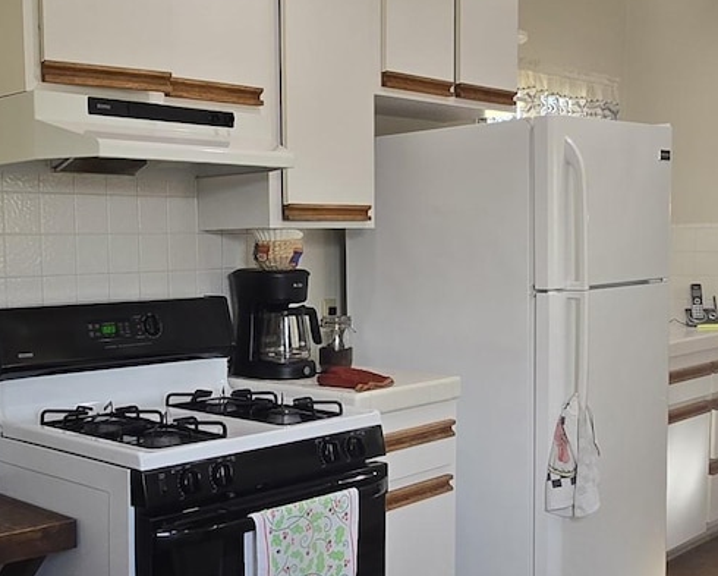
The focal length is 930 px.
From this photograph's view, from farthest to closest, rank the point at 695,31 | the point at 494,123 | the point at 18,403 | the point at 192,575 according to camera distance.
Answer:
the point at 695,31 → the point at 494,123 → the point at 18,403 → the point at 192,575

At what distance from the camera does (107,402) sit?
2.34 metres

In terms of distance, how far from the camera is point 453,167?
9.00ft

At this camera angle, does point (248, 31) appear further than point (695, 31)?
No

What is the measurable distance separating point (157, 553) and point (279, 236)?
104 centimetres

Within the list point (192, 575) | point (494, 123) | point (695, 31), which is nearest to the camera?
point (192, 575)

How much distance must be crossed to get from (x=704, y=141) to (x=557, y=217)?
195cm

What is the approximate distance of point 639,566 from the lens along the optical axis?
2.93 m

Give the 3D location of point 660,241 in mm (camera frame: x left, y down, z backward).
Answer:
(-954, -149, -2910)

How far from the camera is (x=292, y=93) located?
2481 millimetres

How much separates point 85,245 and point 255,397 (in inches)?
23.1

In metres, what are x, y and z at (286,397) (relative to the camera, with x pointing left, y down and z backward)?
(0.19, 0.29, -2.49)

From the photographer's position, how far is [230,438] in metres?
1.93

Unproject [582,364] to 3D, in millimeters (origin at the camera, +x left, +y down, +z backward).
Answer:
(-621, 212, -2562)

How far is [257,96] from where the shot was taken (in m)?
2.40

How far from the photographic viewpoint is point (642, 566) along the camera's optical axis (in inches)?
116

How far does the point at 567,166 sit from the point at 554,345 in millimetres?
495

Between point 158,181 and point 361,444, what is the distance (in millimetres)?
945

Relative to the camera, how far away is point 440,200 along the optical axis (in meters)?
2.78

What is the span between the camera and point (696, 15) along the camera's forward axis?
4129 millimetres

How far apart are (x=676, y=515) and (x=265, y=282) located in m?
1.95

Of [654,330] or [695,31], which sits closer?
[654,330]

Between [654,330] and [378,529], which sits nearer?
[378,529]
